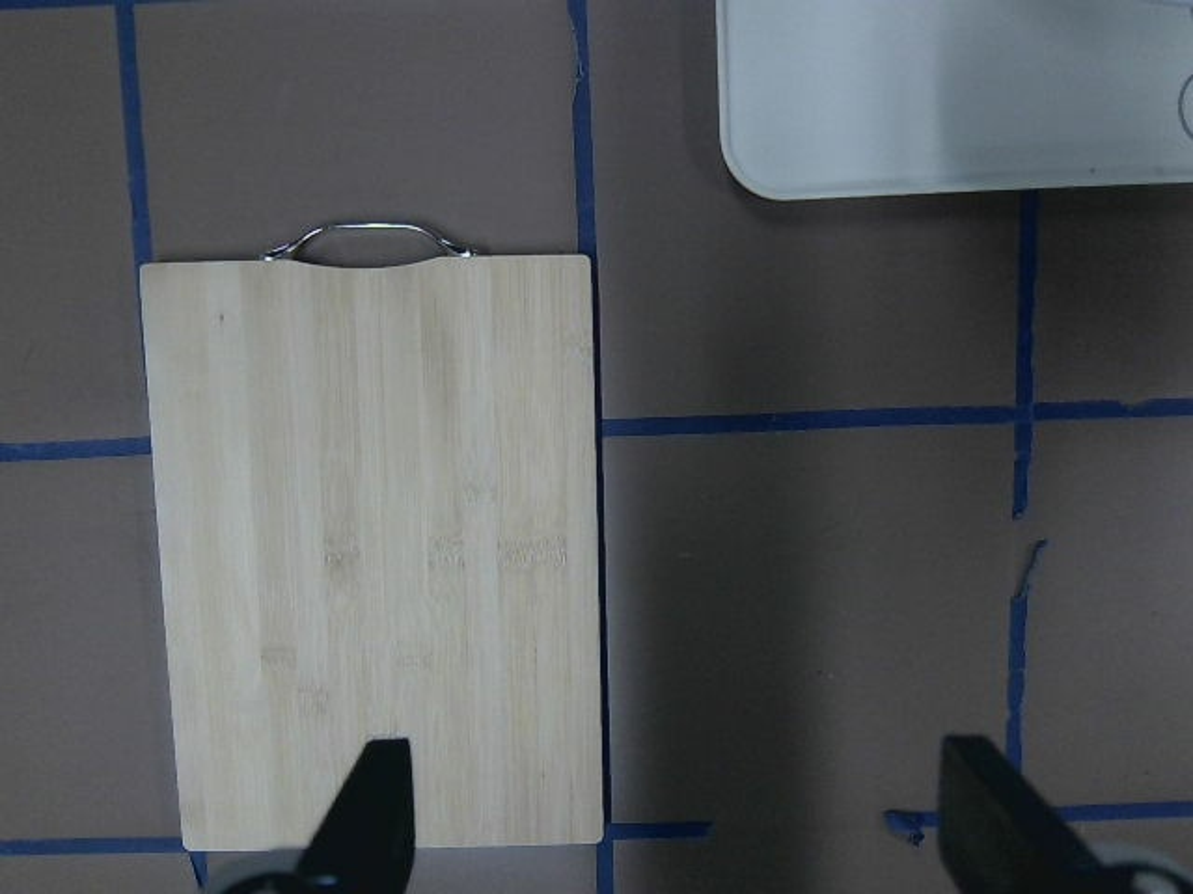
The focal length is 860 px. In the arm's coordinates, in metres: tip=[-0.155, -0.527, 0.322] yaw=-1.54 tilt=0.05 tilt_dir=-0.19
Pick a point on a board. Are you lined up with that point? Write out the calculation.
Board: pixel (375, 436)
Going straight down, the gripper lands at: (622, 514)
Offset right in the image ≈ -0.133 m
Offset up in the image ≈ 0.047 m
Image right, in the arm's axes = (cos(yaw), sin(yaw)) = (cos(-1.54), sin(-1.54)) = (0.031, -1.000)
Image up, in the arm's axes = (-sin(yaw), cos(yaw)) = (1.000, 0.031)
Move = offset right × image right + offset up × image up = -0.133 × (0.031, -1.000) + 0.047 × (1.000, 0.031) = (0.043, 0.134) m
Goal = tip + move = (-0.155, -0.527) + (0.043, 0.134) = (-0.112, -0.393) m
Distance to move = √(0.043² + 0.134²) = 0.141 m
Lined up (within 0.02 m)? 0.141 ≥ 0.02, so no
